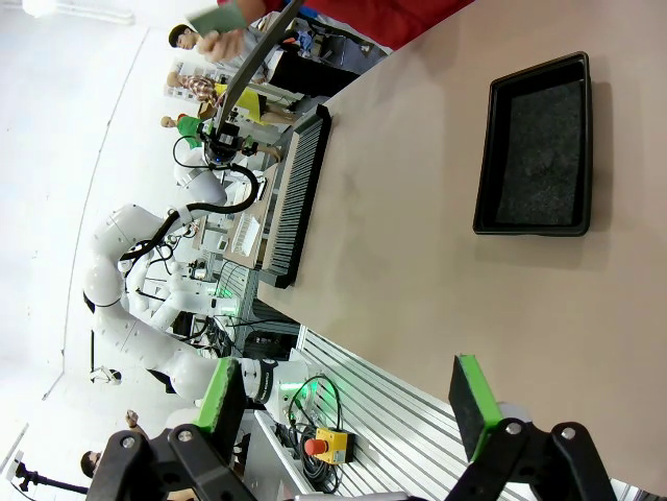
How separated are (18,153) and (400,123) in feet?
18.45

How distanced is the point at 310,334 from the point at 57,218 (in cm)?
490.5

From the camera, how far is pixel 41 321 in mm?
4173

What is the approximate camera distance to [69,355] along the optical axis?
441.2 cm

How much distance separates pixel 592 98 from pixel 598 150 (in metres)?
0.06

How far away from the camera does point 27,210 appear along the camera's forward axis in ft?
12.86

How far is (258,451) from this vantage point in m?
1.16

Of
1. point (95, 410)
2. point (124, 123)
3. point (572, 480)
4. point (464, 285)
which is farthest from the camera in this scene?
point (124, 123)

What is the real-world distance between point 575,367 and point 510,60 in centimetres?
38.3

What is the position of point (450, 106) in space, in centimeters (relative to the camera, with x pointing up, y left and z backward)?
(22.5, -17.2, -51.0)

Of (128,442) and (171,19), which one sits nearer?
(128,442)

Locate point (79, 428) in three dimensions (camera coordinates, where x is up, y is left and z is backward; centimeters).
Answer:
(-205.1, 308.1, -343.4)

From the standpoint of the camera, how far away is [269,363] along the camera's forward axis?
3.391 feet

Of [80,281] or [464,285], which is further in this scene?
[80,281]

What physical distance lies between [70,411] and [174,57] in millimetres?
5069

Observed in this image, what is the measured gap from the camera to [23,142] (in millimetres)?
3734

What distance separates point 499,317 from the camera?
0.37 metres

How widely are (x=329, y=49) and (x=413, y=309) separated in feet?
14.30

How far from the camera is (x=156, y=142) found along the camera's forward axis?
15.393ft

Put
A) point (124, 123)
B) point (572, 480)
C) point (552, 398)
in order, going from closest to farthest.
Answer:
point (572, 480) < point (552, 398) < point (124, 123)

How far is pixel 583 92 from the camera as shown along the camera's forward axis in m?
0.28

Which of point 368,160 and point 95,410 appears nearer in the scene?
point 368,160

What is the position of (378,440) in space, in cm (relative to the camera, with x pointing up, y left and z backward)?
(-38.3, -9.1, -72.0)
